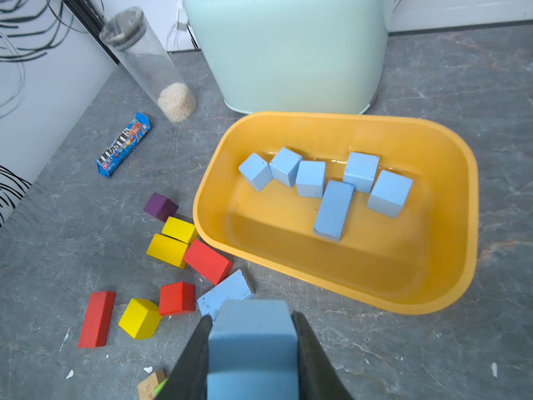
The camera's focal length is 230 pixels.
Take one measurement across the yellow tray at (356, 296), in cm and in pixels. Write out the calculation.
True size ≈ 16.5 cm
Edge pixels: (317, 285), (376, 116)
Apparent size = √((376 − 317)² + (285 − 116)²) = 179 px
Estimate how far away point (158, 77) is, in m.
0.361
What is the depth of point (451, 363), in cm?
18.6
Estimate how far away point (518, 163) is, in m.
0.230
